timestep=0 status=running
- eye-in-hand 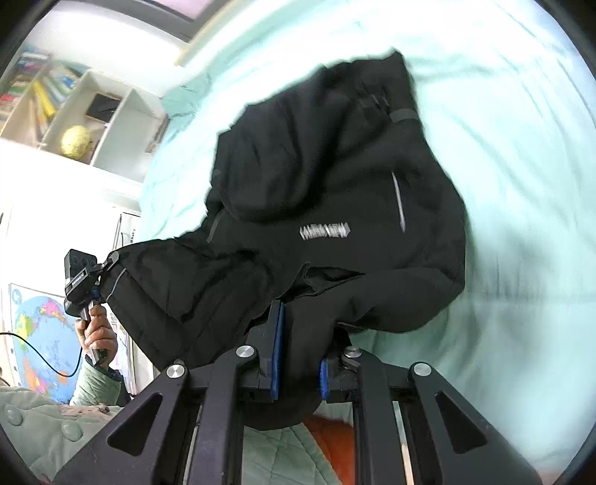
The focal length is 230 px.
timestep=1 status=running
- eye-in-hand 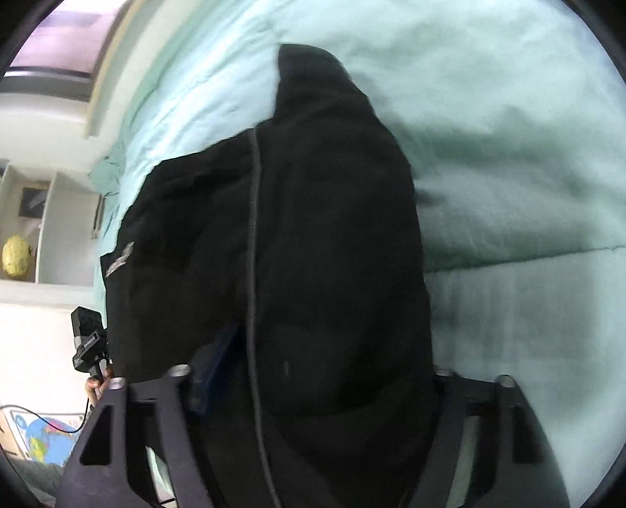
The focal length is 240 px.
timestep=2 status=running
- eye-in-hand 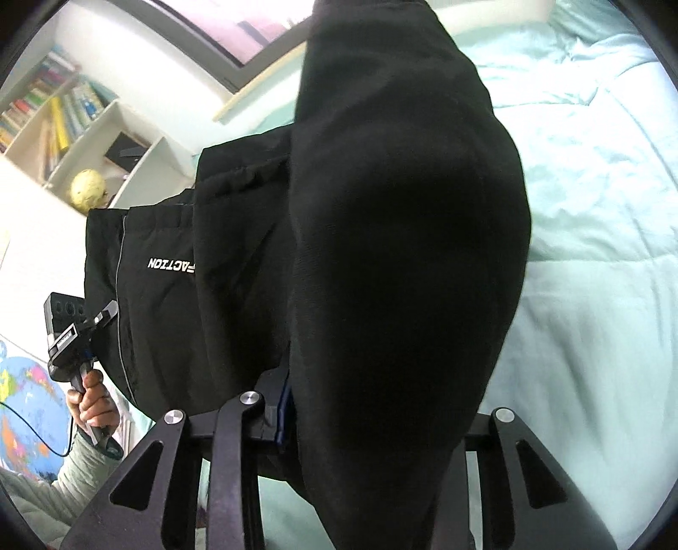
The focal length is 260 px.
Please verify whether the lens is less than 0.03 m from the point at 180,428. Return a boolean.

false

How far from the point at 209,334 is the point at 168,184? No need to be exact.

1.45 m

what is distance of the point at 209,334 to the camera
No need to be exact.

0.15 m

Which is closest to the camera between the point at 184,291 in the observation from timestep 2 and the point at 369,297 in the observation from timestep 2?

the point at 369,297 in the observation from timestep 2

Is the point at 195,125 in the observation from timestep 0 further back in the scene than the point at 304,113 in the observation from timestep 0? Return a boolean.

true

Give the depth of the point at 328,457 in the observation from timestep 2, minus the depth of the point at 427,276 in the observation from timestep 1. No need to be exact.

-0.07 m

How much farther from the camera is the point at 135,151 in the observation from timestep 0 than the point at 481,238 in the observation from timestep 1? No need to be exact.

0.93 m

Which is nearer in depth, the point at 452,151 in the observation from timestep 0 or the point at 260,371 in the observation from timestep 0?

the point at 260,371 in the observation from timestep 0

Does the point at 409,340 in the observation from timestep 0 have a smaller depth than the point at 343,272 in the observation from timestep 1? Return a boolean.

false

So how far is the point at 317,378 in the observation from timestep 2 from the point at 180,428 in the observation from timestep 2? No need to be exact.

0.05 m

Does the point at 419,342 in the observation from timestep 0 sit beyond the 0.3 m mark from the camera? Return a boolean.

false

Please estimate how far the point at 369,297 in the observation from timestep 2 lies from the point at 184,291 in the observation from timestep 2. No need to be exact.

0.17 m

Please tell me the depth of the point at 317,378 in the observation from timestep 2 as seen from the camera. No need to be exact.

0.06 m

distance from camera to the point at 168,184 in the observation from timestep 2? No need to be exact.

1.17 m

